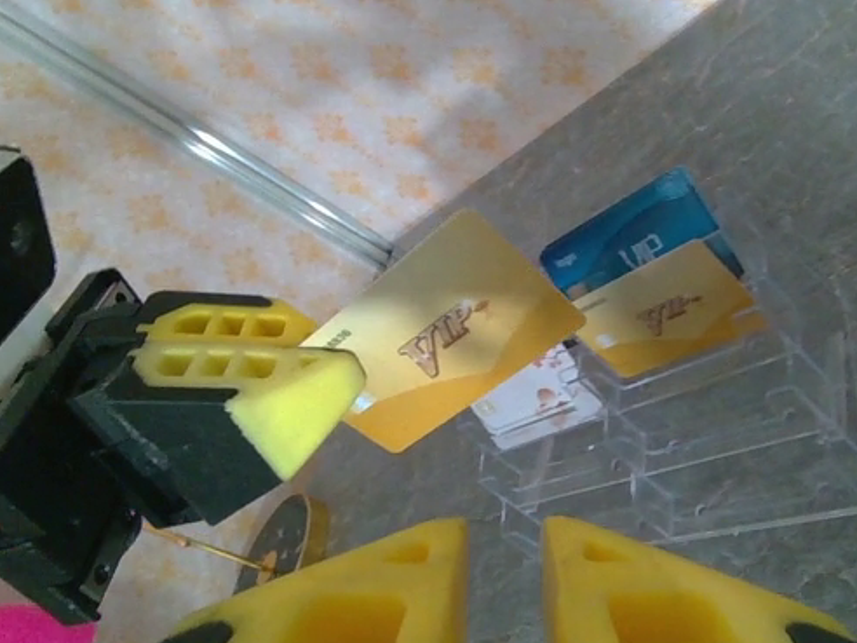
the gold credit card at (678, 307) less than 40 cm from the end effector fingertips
yes
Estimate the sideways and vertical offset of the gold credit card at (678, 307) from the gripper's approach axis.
right 7.7 cm, then down 6.6 cm
